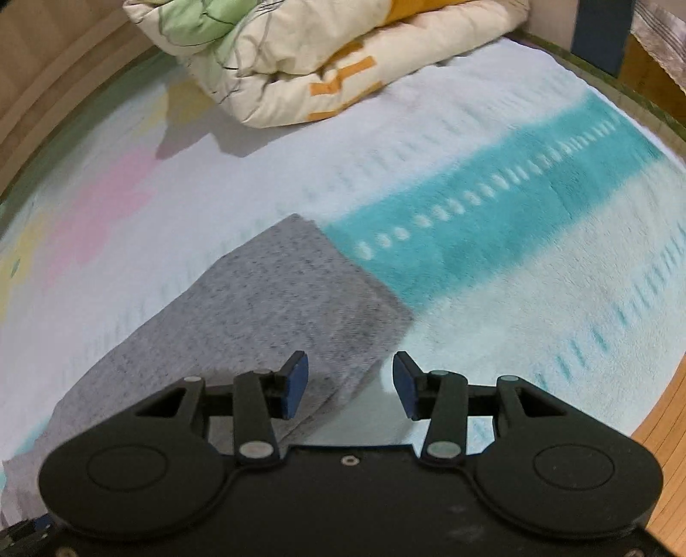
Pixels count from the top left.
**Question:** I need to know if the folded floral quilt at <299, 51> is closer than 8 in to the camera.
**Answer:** no

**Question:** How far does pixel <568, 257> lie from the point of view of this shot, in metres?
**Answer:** 0.209 m, roughly.

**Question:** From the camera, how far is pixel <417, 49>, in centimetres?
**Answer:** 29.7 cm from the camera.

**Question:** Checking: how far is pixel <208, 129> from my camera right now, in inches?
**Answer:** The depth is 15.0 in.

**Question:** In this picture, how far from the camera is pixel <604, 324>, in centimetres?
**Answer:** It's roughly 18.0 cm from the lens.

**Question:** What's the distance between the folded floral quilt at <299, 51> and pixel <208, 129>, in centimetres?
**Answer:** 20.3 cm

